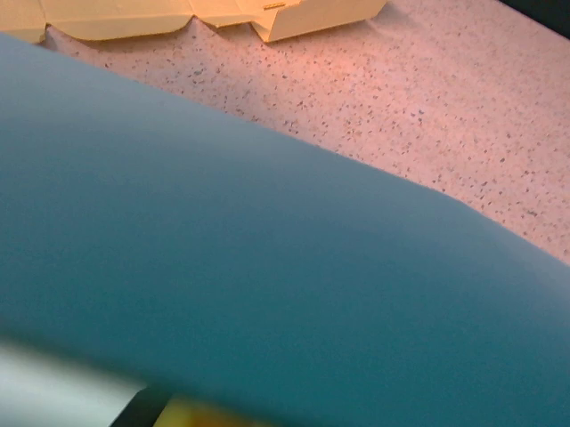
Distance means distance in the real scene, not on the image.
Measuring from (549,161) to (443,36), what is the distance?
15.7 cm

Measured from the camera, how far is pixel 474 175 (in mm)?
251

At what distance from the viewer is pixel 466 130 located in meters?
0.27

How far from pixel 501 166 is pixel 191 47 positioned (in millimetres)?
248

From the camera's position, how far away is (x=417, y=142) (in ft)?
0.84

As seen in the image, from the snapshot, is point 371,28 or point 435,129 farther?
point 371,28

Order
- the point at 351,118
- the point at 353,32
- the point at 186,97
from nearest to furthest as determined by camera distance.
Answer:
1. the point at 186,97
2. the point at 351,118
3. the point at 353,32

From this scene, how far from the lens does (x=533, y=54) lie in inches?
14.10

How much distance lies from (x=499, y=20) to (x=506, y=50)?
2.25 inches

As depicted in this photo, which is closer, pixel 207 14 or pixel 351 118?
pixel 351 118

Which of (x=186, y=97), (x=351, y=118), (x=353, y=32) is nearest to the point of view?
(x=186, y=97)

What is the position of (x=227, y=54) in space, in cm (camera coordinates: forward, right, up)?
(25.9, -4.4, 12.1)

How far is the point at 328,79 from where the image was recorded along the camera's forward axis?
0.881 feet

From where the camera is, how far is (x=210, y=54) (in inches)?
10.04

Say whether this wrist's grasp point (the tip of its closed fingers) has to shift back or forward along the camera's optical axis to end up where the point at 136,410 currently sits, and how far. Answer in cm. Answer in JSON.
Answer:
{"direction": "back", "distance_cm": 3.8}

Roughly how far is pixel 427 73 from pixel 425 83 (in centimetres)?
1.5

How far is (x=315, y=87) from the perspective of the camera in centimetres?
26.1

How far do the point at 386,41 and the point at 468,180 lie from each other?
5.99 inches

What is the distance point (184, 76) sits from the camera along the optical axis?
9.41 inches

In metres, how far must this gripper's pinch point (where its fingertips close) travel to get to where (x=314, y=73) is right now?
0.23

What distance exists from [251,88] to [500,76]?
0.24 m

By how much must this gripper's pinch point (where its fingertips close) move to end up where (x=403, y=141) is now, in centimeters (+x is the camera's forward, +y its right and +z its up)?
(16.0, 8.4, 8.9)

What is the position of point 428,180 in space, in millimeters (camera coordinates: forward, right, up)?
(239, 98, 25)

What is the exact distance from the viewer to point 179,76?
9.34 inches

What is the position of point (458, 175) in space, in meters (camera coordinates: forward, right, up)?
(0.248, 0.123, 0.030)

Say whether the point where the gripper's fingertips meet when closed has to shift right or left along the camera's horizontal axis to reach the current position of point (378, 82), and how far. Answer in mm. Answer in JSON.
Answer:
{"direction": "right", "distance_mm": 73}
